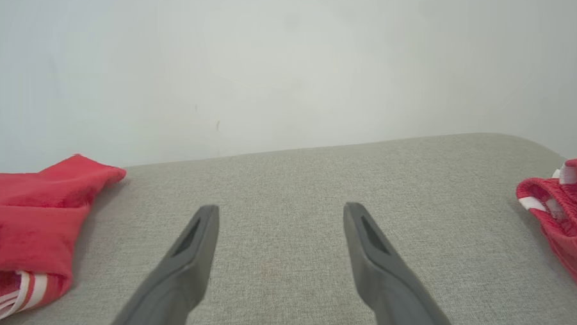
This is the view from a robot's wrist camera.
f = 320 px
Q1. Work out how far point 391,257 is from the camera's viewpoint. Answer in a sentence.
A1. It's roughly 8.2 centimetres from the lens.

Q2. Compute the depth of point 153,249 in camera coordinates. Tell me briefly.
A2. 26.1 centimetres, roughly.

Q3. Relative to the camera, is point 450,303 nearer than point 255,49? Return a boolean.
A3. true

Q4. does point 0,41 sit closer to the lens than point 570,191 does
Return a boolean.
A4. false

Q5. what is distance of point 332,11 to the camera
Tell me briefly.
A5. Maybe 53.3 centimetres.

